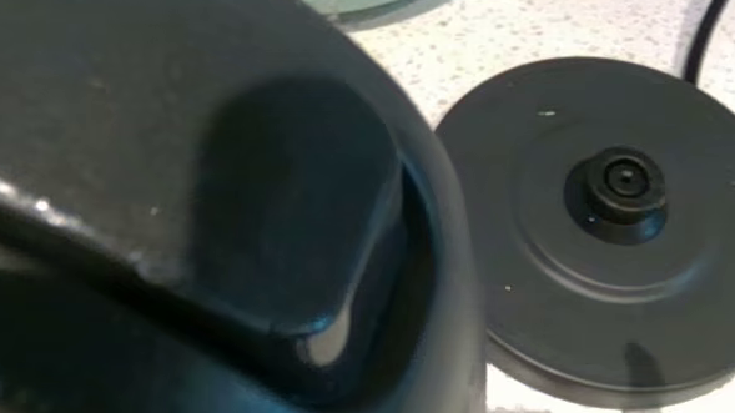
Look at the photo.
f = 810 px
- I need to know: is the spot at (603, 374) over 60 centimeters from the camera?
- no
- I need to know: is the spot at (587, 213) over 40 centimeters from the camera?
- no
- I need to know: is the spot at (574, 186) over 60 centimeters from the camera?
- no
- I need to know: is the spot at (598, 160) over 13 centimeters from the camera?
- yes
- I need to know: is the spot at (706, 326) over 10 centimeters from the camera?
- yes
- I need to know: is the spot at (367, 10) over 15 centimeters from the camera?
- yes
